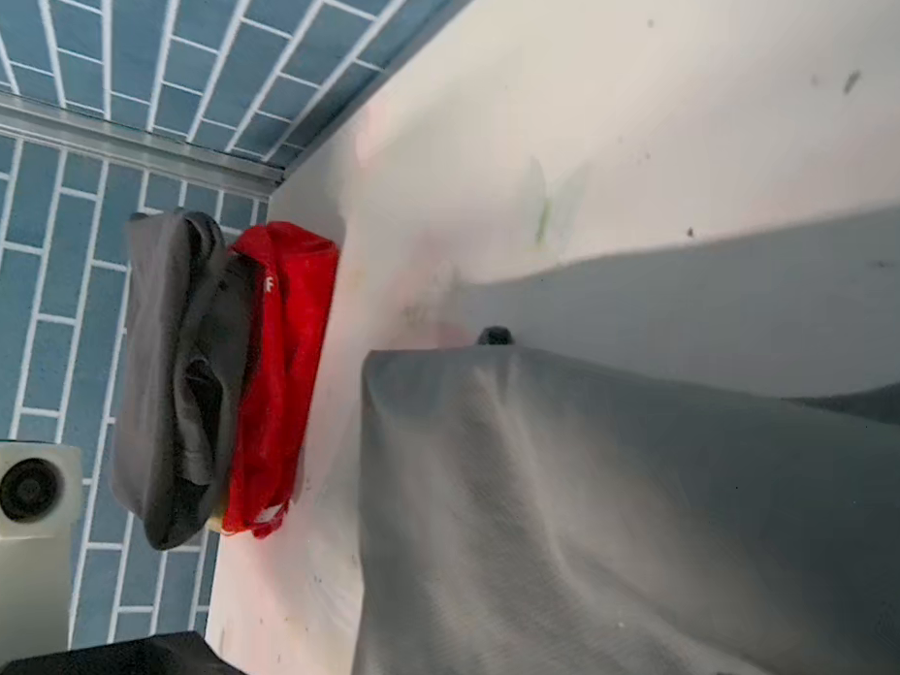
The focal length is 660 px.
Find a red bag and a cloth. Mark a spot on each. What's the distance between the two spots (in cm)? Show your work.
Red bag: at (292, 255), depth ≈ 44.6 cm
Cloth: at (188, 279), depth ≈ 41.8 cm
Difference across the image ≈ 6.4 cm
Depth difference = 44.6 − 41.8 = 2.8 cm
Straight-line distance = √(difference across the image² + depth difference²) = √(6.4² + 2.8²) = 7.0 cm
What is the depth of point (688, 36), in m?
0.19
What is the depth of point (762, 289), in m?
0.15
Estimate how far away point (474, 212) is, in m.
0.29
